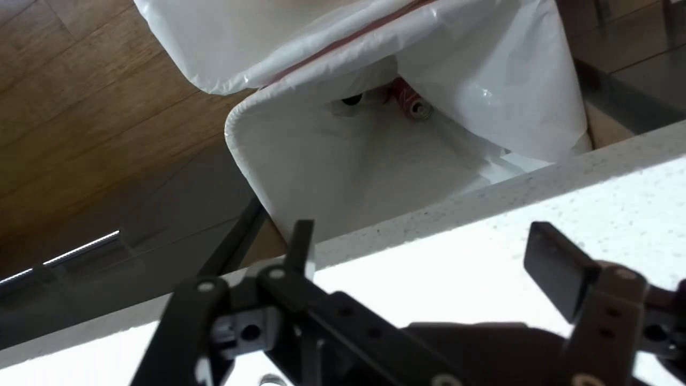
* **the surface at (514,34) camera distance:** 38 centimetres
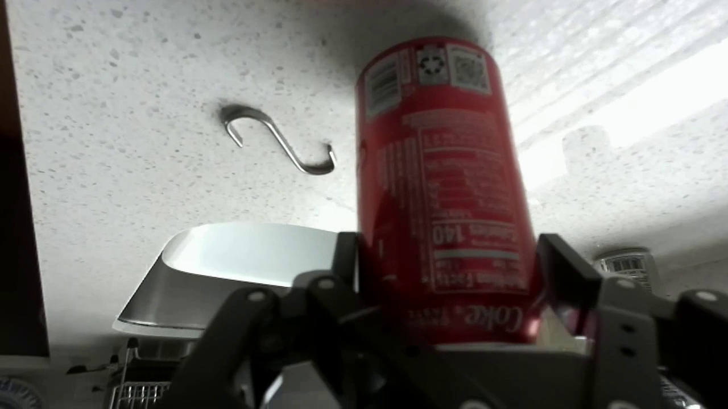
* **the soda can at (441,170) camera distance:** 14 centimetres
